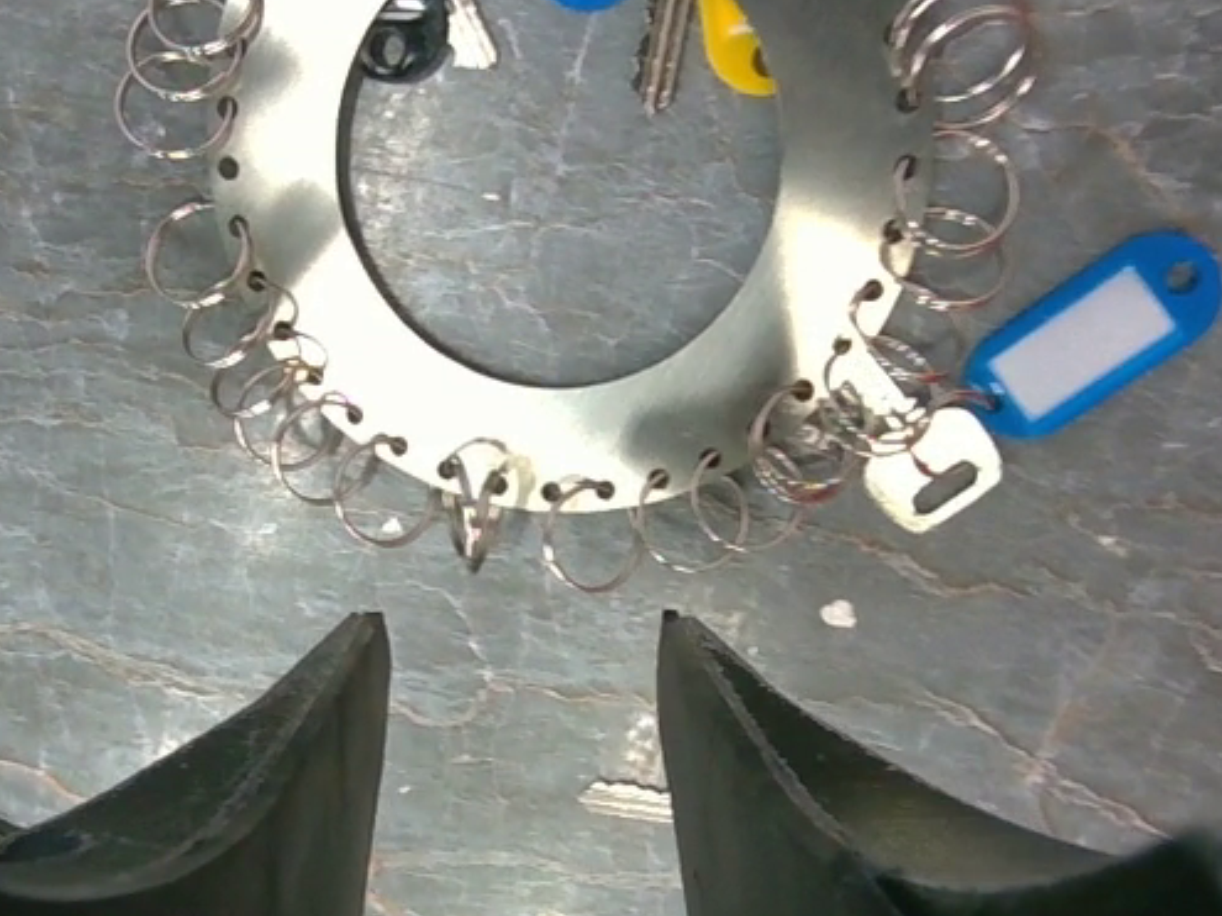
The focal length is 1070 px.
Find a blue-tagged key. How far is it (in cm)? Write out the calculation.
Location: (1131, 309)
Edges: (1064, 284), (1128, 384)
Apparent size = √((1128 − 1064)² + (384 − 284)²) = 119 px
Physical size ≈ 2.3 cm
Distance = focal length × physical size ÷ apparent size = 1070 × 2.3 ÷ 119 = 20.7 cm
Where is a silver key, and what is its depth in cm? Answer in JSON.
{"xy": [660, 55], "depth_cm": 19.9}
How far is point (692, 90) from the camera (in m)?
0.200
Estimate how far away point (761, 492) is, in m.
0.221
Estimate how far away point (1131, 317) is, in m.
0.197
